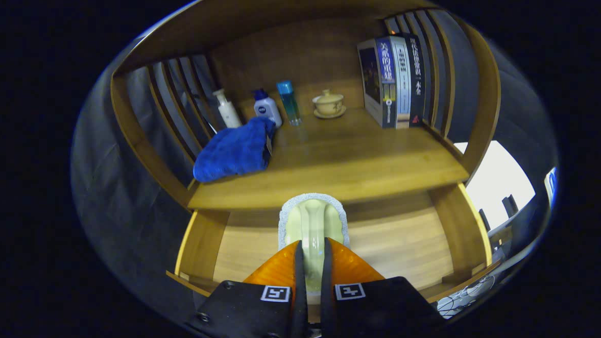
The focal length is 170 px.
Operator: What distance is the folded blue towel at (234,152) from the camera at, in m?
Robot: Approximately 0.308 m
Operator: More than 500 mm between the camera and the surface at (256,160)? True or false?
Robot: False
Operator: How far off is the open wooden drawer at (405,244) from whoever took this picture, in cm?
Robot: Approximately 23.6 cm
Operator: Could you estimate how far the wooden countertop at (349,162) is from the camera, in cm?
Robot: Approximately 29.2 cm
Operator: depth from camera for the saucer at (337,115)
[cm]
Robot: Approximately 43.2 cm
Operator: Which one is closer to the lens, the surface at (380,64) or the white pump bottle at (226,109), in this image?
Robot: The surface at (380,64)
